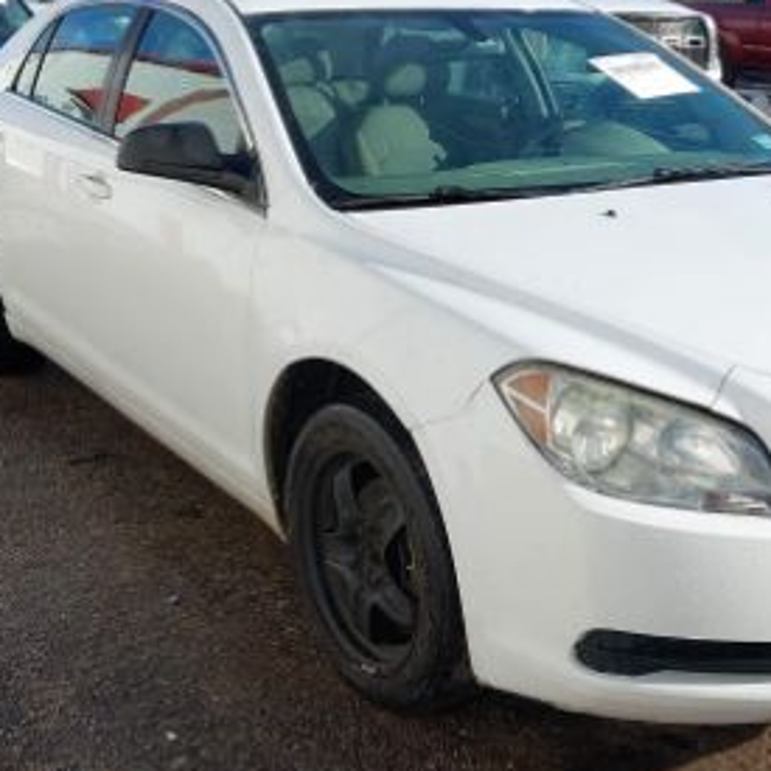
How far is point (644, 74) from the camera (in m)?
4.223
